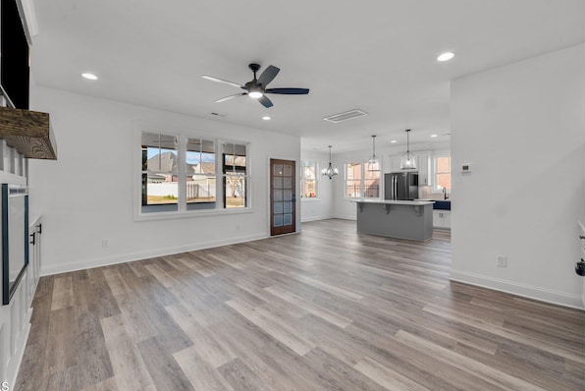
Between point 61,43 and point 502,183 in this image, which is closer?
point 61,43

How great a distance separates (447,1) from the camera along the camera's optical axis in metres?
2.15

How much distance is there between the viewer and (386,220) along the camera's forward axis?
690cm

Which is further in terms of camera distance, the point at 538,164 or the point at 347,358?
the point at 538,164

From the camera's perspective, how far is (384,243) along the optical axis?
6.08 metres

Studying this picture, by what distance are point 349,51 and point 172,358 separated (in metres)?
3.28

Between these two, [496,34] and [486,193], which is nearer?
[496,34]

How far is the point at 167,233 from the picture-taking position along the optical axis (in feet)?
16.6

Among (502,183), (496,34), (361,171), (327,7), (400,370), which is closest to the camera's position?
(400,370)

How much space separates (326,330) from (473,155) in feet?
9.25

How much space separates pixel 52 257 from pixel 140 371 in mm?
3232

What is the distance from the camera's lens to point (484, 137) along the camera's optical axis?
3.34 m

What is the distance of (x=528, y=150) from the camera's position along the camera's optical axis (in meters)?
3.05

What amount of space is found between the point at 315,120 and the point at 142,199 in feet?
12.4

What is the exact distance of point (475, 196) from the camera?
11.2 feet

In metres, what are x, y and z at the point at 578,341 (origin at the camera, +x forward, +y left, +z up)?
(2.17, -2.29, -1.17)

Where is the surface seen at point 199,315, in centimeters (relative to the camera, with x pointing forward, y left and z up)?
(264, 91, -118)

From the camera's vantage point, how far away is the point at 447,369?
6.04 ft

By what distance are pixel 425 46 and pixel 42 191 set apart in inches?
208

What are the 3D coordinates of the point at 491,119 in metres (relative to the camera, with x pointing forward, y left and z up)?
(3.29, -2.41, 0.92)

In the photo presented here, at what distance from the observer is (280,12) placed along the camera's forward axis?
7.41 ft

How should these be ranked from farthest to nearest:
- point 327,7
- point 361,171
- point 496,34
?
point 361,171 > point 496,34 > point 327,7

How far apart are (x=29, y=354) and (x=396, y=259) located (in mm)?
4595
